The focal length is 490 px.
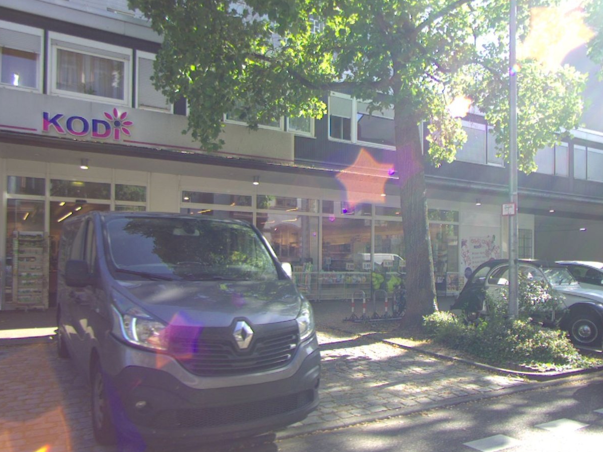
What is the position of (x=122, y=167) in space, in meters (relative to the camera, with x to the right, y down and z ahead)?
(-4.63, -1.44, 12.77)

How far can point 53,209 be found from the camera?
85.0 ft

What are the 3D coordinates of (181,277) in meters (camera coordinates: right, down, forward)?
(-1.04, 0.43, 4.23)

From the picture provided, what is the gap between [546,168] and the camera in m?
22.4

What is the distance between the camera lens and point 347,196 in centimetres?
1647

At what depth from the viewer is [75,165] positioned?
40.0ft

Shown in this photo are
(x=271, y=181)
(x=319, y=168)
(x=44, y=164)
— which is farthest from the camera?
(x=271, y=181)

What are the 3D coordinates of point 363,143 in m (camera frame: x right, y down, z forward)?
(2.12, -2.71, 17.00)

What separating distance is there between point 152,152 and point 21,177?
4711mm

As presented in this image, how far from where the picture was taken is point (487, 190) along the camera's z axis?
17137 millimetres

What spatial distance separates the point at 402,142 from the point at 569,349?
15.4ft

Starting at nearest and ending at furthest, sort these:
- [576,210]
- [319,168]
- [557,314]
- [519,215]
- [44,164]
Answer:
[557,314] < [44,164] < [319,168] < [519,215] < [576,210]

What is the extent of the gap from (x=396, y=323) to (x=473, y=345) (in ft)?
7.36

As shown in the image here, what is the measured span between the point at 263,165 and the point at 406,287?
16.3ft

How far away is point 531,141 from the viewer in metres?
10.4

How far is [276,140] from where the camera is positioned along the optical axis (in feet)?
42.2

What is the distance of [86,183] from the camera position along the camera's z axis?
14216 mm

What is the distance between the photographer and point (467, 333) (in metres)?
8.06

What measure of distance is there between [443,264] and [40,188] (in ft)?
46.4

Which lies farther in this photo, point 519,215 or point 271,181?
point 519,215

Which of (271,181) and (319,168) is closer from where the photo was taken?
(319,168)

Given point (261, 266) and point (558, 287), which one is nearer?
point (261, 266)

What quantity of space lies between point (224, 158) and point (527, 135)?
269 inches
